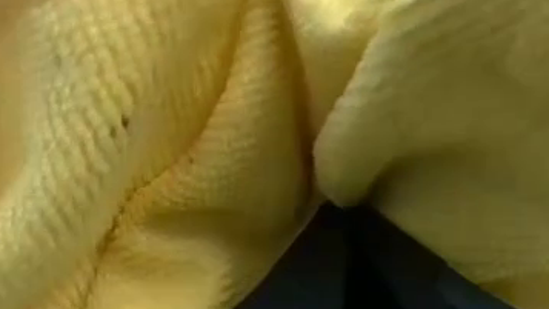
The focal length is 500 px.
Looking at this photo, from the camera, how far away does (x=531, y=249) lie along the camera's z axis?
8.6 centimetres

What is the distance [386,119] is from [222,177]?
1.28 inches

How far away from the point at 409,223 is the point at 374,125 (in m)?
0.020

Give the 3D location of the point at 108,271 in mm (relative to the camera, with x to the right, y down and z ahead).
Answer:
(-31, 22, 96)

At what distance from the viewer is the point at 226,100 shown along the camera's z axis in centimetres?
9.6

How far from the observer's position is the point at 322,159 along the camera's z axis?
92mm

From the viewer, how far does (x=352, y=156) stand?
0.290 feet

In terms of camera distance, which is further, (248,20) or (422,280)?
(248,20)

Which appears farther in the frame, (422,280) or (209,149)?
(209,149)

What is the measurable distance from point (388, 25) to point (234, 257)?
0.168 feet

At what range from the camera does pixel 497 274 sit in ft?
0.288

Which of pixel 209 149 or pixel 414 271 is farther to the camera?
pixel 209 149

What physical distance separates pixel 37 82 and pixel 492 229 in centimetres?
8.3

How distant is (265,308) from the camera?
0.206 feet

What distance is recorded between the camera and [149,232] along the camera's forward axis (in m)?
0.096

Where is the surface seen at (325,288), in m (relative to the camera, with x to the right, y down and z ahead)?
(0.007, 0.018, 0.068)

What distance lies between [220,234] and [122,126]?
0.090ft

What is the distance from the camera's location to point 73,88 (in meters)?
0.084

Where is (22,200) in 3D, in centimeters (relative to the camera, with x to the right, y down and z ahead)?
(-4.3, 0.8, 8.7)

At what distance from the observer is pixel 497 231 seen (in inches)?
3.43
